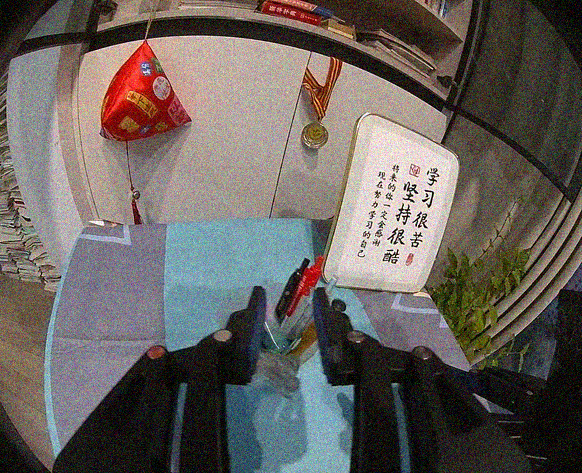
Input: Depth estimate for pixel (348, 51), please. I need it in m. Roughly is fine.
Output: 0.38 metres.
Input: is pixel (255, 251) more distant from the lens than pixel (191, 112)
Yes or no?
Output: No.
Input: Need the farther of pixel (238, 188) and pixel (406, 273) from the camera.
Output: Pixel (238, 188).
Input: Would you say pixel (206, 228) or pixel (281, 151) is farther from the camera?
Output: Pixel (281, 151).
